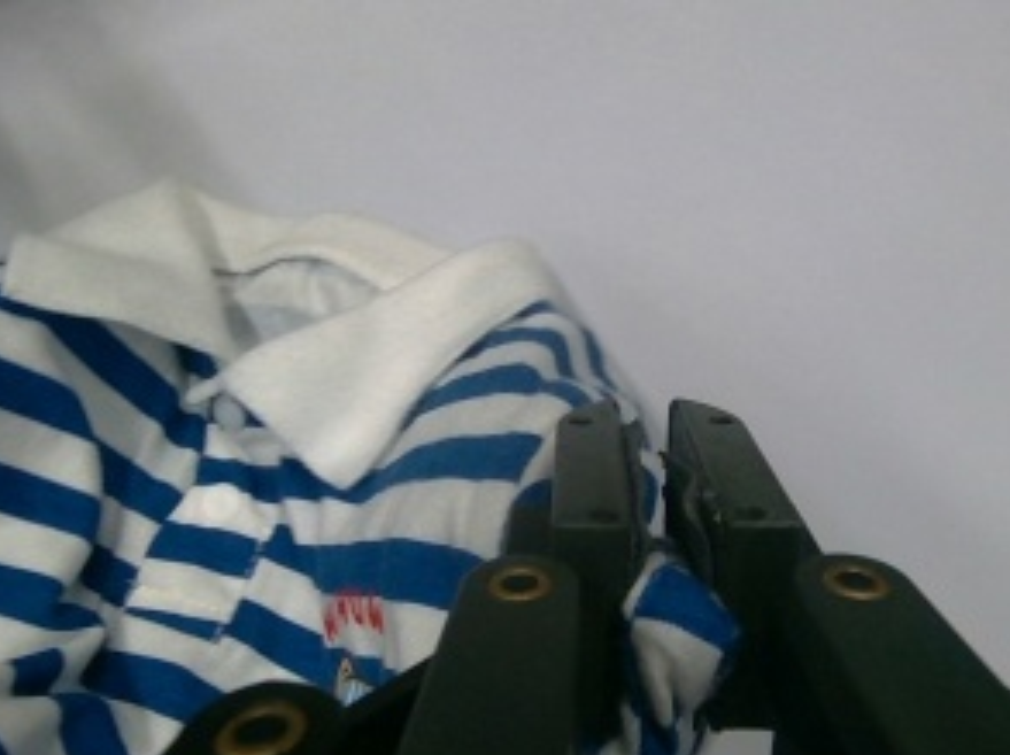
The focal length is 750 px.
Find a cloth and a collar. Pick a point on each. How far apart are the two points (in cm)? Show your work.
Cloth: pixel (256, 394), depth: about 15.6 cm
Collar: pixel (332, 384), depth: about 15.7 cm
Offset in the image plane: about 1.6 cm
Depth offset = 15.7 - 15.6 = 0.1 cm
Straight-line distance = sqrt(offset in the image plane^2 + depth offset^2) = sqrt(1.6^2 + 0.1^2) = 1.6 cm
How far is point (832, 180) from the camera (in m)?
0.23
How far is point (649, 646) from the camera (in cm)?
7.4
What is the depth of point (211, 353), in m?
0.17
